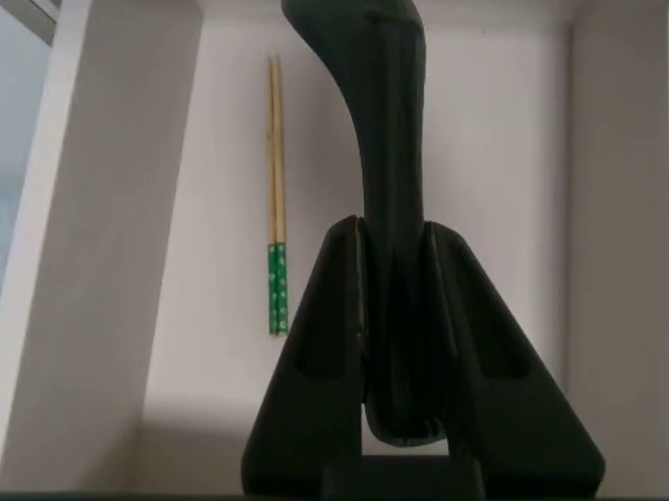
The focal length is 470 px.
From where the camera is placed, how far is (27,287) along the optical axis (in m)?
0.251

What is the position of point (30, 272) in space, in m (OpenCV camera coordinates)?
(-0.156, 0.011, 0.253)

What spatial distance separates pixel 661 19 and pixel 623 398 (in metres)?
0.213

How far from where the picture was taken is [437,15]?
0.377 metres

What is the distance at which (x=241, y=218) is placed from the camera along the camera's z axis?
399 millimetres

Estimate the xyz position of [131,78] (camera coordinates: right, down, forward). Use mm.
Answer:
(-134, -115, 320)

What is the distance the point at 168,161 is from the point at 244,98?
0.083 m

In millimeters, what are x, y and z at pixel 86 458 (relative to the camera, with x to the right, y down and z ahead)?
(-160, 135, 315)

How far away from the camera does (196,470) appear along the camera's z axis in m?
0.384

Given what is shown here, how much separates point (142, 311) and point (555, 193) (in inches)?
13.16

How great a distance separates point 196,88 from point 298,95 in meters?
0.087

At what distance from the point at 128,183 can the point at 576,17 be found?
35.6cm

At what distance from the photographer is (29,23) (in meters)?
0.290

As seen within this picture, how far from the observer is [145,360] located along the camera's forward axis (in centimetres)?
38.2

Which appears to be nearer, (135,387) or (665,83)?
(665,83)

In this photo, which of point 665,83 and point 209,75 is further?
point 209,75

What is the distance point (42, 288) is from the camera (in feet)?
0.847

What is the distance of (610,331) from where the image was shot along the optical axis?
283 millimetres

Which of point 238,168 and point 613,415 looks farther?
point 238,168

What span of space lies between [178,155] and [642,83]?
0.337 metres

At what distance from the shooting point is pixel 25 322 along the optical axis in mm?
250
